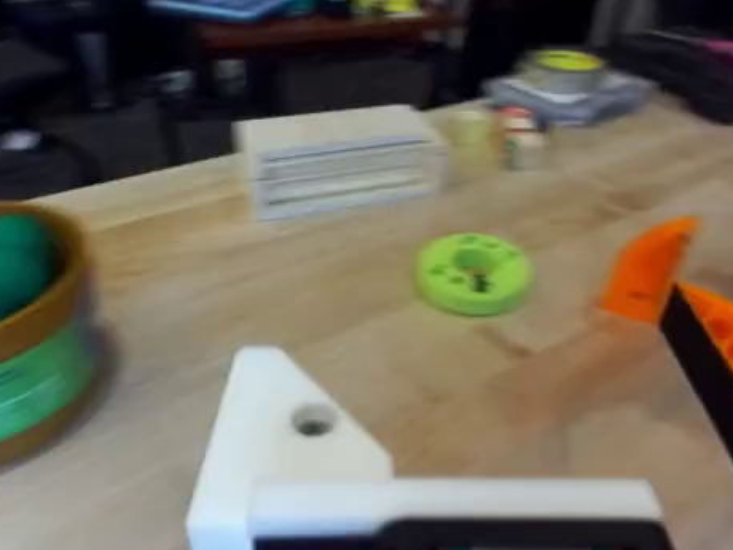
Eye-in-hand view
Need depth of the holder located at (443, 279) from the camera. (in inches) Digits only.

17.3

Which of the two, point (693, 201) or point (101, 150), is further from the camera?

point (101, 150)

Measure how far point (693, 201) and the holder located at (443, 279) are from each other. (in inches) Digits only.

12.4

Work out which of point (48, 55) and point (563, 467) is closer to the camera.

point (563, 467)

Is point (50, 456) less than 30 inches from the camera?

Yes

Which of point (241, 268) and point (548, 375) is the camera farther from?

point (241, 268)

Measure how far point (48, 55) and point (241, 268) are from each other. (in inches) Digits only.

84.9

